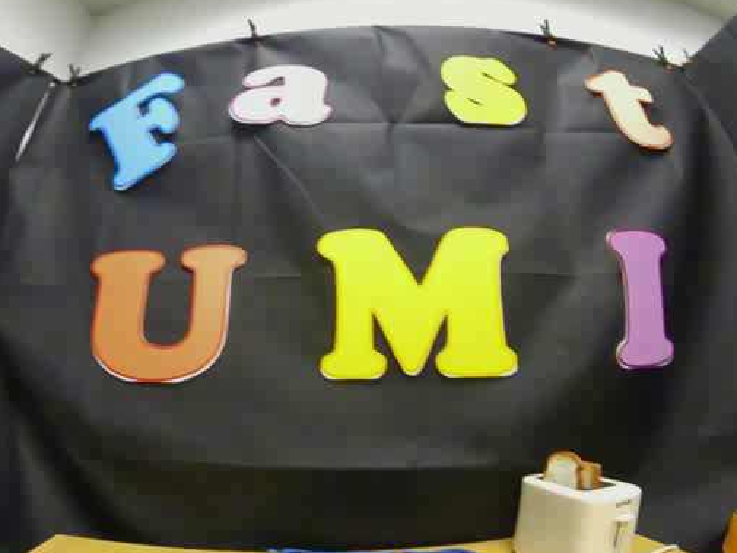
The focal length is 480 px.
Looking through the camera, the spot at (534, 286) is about 0.828 m away.
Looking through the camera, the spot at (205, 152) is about 0.909 m away.
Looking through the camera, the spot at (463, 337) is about 0.789 m away.
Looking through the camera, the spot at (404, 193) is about 0.884 m away.
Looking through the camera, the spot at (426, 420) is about 0.736 m away.
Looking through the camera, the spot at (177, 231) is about 0.837 m away.
